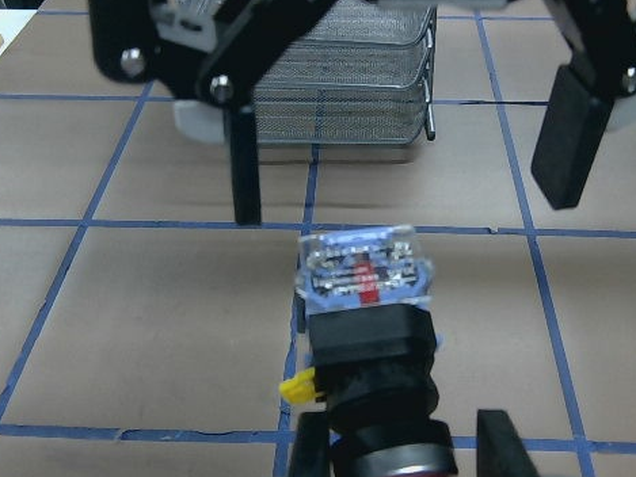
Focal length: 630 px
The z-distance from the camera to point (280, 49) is fourteen centimetres.
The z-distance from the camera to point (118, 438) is fifty-two centimetres.
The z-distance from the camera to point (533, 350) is fifty-six centimetres.
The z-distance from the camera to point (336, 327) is seventeen centimetres.
